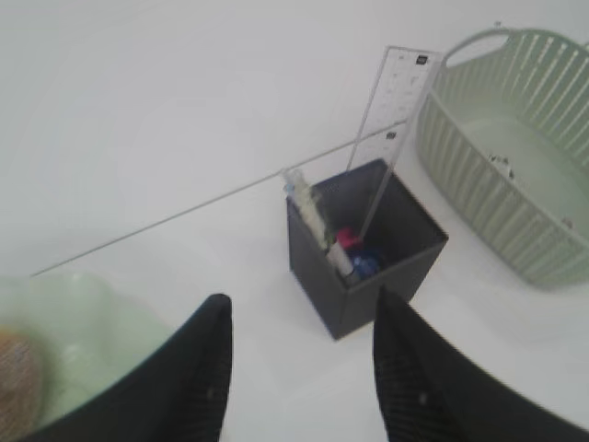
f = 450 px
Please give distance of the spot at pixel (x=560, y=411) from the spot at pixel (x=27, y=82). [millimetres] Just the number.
559
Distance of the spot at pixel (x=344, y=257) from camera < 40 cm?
yes
